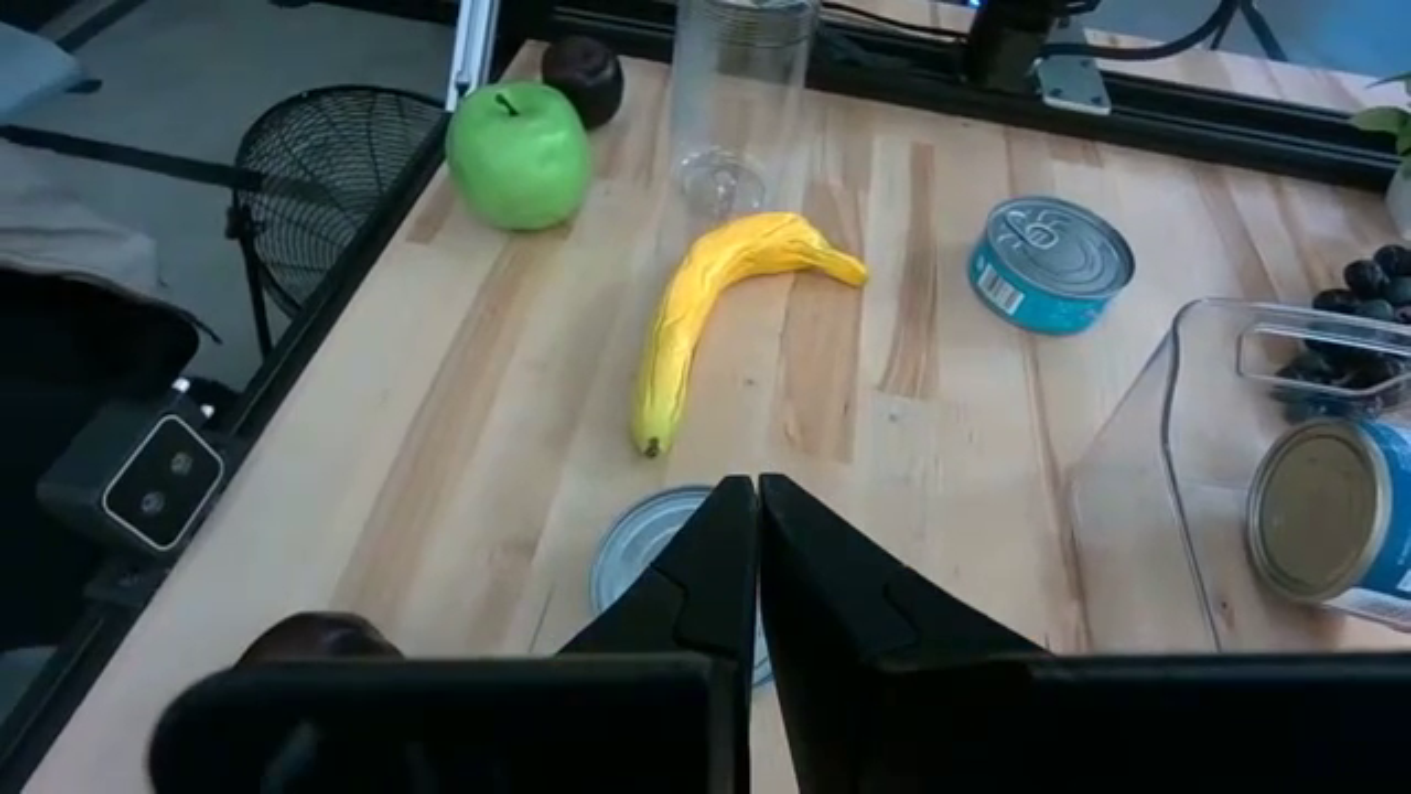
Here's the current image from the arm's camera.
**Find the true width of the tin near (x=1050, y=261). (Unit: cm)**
7.6 centimeters.

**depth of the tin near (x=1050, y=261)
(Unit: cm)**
40.5 centimeters.

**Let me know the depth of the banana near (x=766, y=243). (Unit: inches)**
15.7 inches.

